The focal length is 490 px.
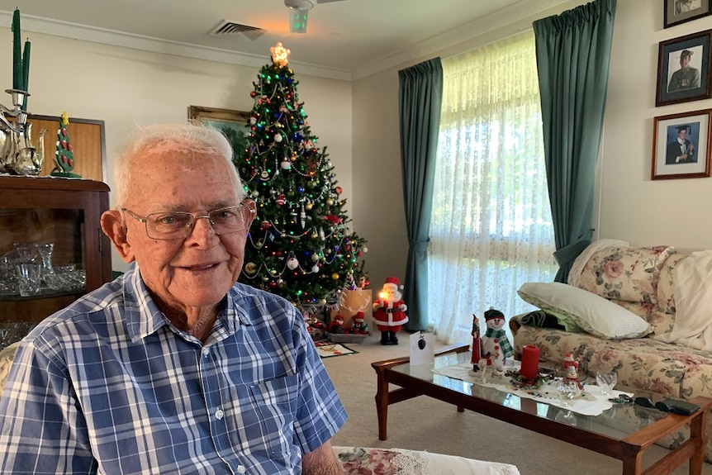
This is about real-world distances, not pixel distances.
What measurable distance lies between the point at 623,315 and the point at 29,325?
9.13 ft

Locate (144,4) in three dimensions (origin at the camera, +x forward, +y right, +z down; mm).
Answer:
(3635, -1556, -1718)

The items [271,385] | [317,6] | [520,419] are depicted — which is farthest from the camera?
[317,6]

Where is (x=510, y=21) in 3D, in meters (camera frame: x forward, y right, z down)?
(3.76, 1.17, -1.64)

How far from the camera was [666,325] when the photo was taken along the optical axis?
2.68m

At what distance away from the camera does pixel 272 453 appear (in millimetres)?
974

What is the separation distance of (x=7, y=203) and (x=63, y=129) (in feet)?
1.62

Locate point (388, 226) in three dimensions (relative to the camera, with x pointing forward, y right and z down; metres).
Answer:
(5.16, 0.34, -0.11)

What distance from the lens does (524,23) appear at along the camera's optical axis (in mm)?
3672

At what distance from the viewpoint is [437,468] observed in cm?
114

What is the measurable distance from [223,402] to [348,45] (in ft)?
13.8

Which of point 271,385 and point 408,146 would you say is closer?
point 271,385

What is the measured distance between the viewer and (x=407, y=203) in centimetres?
470

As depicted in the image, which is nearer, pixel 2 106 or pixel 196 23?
pixel 2 106

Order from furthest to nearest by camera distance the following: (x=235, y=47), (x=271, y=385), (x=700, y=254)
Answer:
(x=235, y=47) → (x=700, y=254) → (x=271, y=385)

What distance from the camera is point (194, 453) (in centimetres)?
88

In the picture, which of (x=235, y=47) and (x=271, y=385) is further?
(x=235, y=47)

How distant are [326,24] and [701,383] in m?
3.50

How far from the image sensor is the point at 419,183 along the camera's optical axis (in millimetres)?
4527

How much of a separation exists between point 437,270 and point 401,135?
1.33m

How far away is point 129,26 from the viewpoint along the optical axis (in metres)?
4.09

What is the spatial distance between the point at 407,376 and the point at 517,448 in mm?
631

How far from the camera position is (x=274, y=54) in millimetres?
4086
